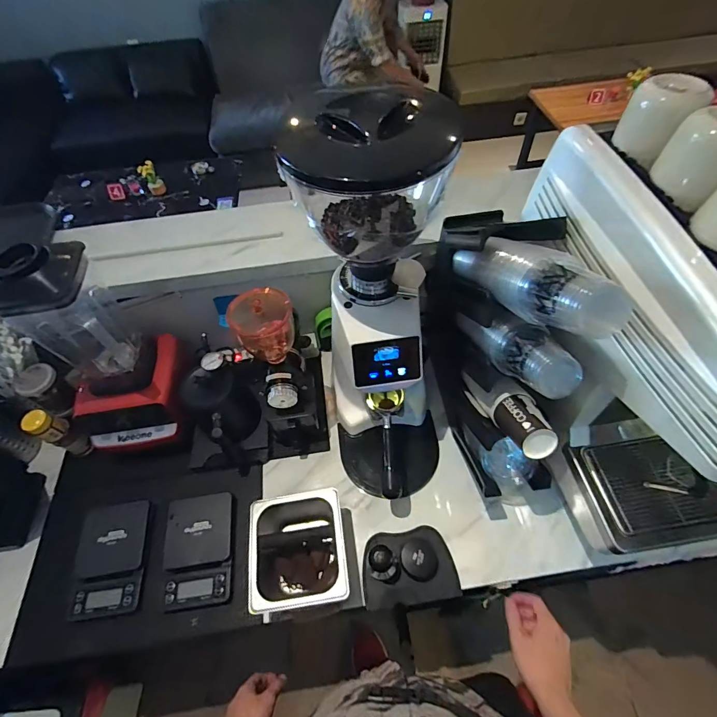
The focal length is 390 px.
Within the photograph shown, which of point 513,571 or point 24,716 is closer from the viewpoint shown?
point 513,571

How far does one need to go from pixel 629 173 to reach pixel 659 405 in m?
0.28

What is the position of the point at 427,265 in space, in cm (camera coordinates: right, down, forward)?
(14.4, -19.5, 81.6)

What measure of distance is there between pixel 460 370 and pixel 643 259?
1.242 feet

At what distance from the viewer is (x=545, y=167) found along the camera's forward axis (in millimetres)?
599

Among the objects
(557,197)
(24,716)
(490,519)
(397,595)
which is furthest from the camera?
(24,716)

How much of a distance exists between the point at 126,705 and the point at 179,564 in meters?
0.85

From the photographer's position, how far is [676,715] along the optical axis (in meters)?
1.10

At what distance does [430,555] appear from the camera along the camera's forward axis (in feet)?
2.28

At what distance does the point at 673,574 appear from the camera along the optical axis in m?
1.21

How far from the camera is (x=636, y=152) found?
0.48 metres

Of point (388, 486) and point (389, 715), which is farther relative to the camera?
point (388, 486)

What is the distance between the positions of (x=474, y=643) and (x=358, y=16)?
9.293 ft

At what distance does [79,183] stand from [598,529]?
2.61 meters

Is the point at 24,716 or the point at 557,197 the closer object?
the point at 557,197

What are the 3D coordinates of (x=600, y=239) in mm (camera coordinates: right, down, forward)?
(313, -154, 503)

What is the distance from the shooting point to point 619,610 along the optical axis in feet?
4.01

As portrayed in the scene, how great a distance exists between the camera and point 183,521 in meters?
0.77

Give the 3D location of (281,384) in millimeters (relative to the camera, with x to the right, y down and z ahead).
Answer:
(-144, 48, 723)

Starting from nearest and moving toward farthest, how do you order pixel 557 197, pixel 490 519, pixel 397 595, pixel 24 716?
pixel 557 197
pixel 397 595
pixel 490 519
pixel 24 716

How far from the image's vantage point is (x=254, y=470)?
2.757 ft

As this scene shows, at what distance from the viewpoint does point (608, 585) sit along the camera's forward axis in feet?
4.09

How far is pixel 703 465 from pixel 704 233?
246mm
